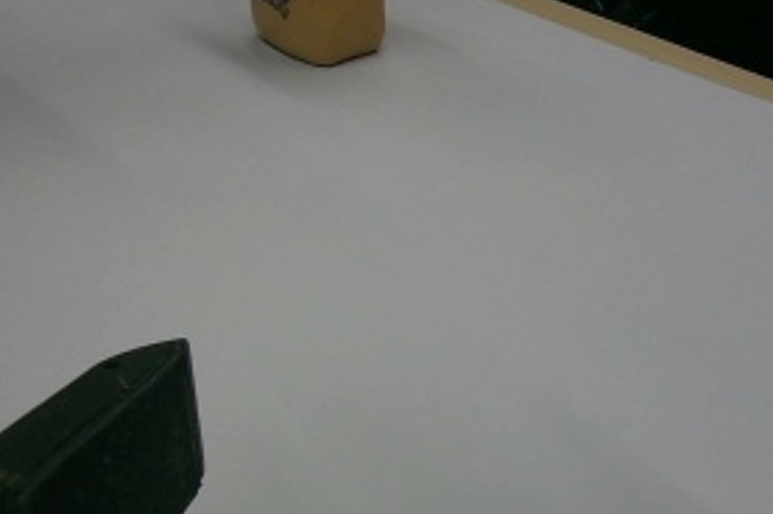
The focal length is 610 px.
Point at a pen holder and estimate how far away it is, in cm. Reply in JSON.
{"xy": [319, 23], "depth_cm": 34.2}
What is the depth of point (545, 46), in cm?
40.8
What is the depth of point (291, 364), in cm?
19.9
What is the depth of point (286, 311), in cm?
21.6
